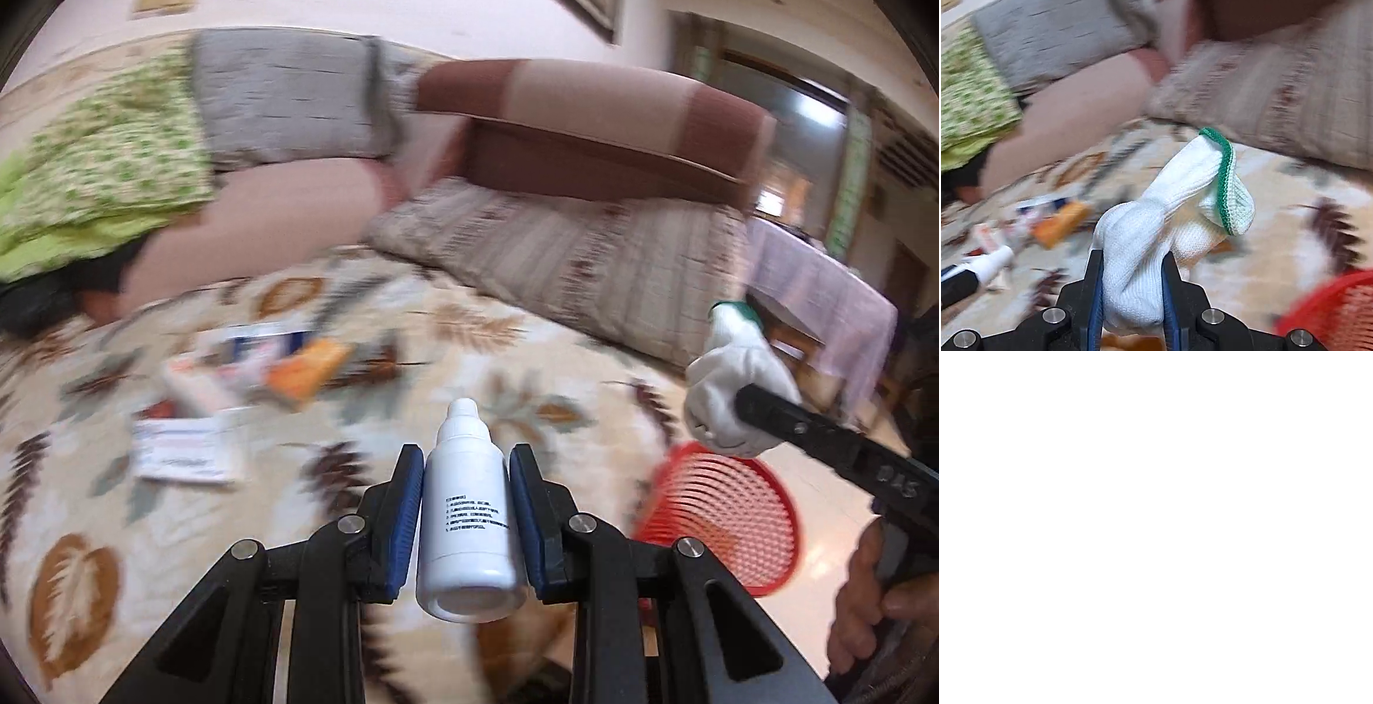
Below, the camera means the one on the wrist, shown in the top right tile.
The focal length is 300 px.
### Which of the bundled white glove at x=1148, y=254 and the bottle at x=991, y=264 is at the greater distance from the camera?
The bottle.

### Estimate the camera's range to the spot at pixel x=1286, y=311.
25.0 cm.

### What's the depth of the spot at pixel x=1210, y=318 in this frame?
7.6 cm.

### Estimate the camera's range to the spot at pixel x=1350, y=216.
30.7 cm.

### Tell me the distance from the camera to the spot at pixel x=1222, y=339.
6.6 cm.

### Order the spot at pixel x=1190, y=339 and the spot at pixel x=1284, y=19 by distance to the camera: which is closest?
The spot at pixel x=1190, y=339.

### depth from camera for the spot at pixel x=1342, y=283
22.9 cm.

